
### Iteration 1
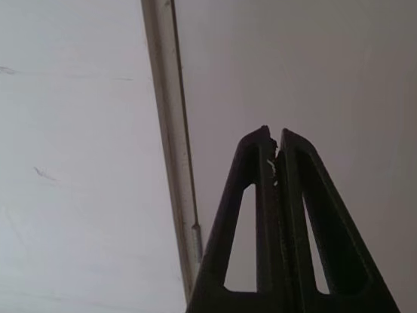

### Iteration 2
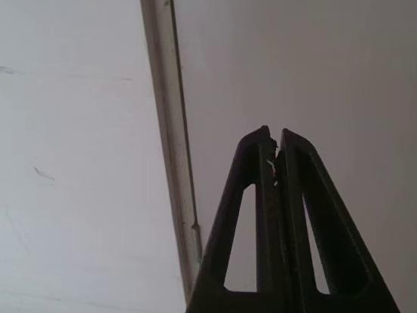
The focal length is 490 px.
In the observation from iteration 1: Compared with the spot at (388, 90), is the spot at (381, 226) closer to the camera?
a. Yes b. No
b. No

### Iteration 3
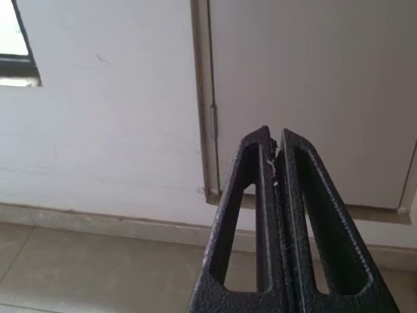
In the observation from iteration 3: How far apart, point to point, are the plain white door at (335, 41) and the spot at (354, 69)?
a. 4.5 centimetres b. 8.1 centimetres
b. 8.1 centimetres
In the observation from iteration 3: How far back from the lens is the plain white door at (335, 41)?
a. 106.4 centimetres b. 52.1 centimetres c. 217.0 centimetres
a. 106.4 centimetres

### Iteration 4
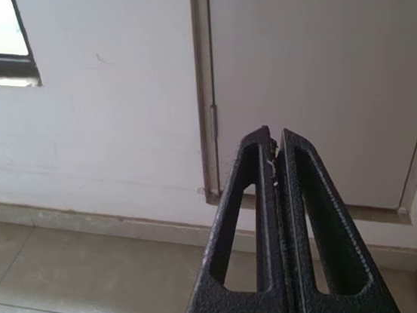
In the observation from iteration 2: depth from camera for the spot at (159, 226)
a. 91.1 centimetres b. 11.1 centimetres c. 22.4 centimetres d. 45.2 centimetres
a. 91.1 centimetres
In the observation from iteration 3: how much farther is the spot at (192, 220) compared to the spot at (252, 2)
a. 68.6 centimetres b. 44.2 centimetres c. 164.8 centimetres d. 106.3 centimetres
b. 44.2 centimetres
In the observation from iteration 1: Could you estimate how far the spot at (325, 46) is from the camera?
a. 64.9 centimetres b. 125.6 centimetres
a. 64.9 centimetres
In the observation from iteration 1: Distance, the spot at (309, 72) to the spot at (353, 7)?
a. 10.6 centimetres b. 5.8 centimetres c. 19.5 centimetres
a. 10.6 centimetres
